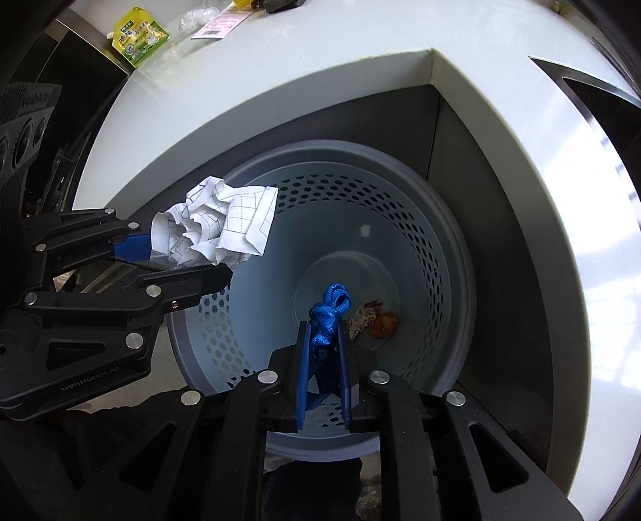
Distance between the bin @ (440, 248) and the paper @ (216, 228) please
about 0.150 m
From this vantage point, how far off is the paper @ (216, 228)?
about 0.107 m
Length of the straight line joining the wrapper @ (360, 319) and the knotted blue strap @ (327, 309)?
about 0.298 m
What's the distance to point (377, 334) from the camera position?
about 0.387 m
